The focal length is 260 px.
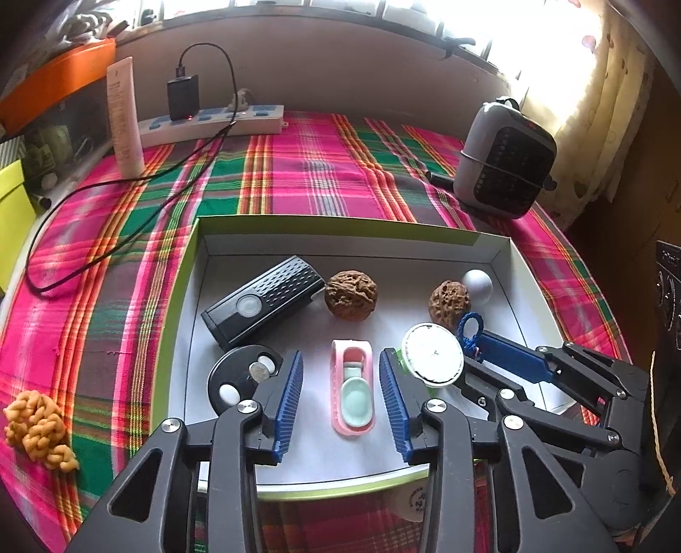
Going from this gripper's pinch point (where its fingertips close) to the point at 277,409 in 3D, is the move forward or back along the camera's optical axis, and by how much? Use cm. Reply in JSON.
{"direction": "back", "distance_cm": 5.3}

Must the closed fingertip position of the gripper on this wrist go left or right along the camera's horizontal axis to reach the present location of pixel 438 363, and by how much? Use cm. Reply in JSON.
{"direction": "right", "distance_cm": 4.6}

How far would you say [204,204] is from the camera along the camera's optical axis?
0.650 feet

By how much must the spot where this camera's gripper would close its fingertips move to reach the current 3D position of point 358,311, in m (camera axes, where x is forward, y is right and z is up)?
(0.012, 0.010, 0.023)

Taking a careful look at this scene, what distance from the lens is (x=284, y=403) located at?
3.28 inches

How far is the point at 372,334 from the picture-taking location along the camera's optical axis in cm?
15.4

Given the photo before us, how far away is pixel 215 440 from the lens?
0.060 m

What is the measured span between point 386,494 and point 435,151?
450 millimetres

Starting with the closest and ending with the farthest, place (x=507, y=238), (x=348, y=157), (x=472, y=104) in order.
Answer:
(x=507, y=238) → (x=348, y=157) → (x=472, y=104)

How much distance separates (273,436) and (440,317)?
0.397 ft

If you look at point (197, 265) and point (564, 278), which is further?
point (564, 278)

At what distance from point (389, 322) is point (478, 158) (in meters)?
0.203

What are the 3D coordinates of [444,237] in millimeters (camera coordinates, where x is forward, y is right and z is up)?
(182, 78, 39)

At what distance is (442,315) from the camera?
0.152m

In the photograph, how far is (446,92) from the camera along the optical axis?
42.4 centimetres

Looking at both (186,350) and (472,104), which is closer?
(186,350)

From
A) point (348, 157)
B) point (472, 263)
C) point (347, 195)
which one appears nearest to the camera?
point (472, 263)

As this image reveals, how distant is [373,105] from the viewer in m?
0.435

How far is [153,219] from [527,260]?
37.9 centimetres

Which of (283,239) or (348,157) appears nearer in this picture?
(283,239)

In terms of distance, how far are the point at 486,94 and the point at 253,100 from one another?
531 millimetres

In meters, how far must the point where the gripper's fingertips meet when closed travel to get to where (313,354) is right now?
0.018

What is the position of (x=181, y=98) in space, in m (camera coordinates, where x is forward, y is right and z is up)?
(0.242, -0.222, 0.266)

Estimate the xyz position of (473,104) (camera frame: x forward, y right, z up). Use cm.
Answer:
(45.1, 31.9, 44.0)

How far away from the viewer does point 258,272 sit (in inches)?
6.51

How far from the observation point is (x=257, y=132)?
0.298 meters

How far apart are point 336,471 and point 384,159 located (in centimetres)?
33.0
